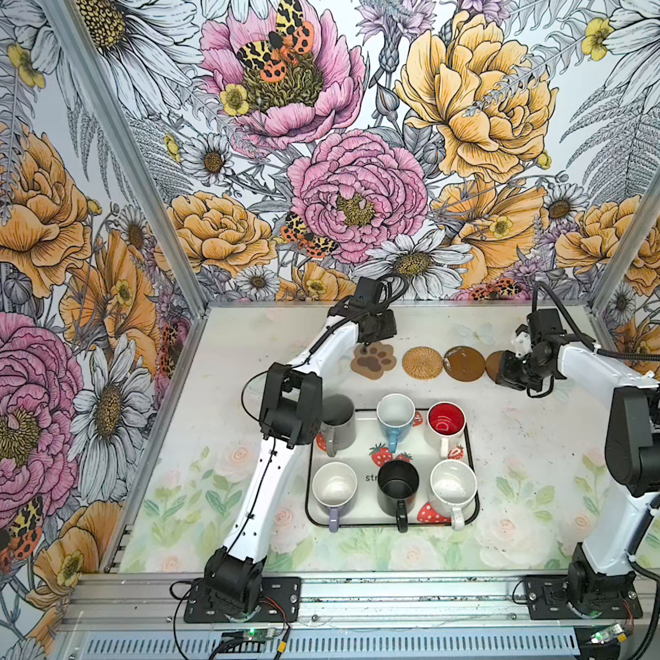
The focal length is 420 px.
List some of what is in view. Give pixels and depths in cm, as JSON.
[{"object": "white strawberry serving tray", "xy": [419, 446], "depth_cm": 95.2}, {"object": "aluminium front rail", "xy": [110, 601], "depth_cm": 77.0}, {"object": "white mug purple handle", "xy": [335, 485], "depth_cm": 87.5}, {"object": "black mug", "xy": [399, 480], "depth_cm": 87.8}, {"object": "red inside white mug", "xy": [446, 420], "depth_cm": 95.7}]
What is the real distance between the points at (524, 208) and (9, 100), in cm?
101.7
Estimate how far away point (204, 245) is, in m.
1.129
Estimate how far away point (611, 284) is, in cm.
120.7
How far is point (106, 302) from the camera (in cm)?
86.1
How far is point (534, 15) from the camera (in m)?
0.764
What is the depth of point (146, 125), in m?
0.894
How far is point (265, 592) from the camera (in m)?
0.754
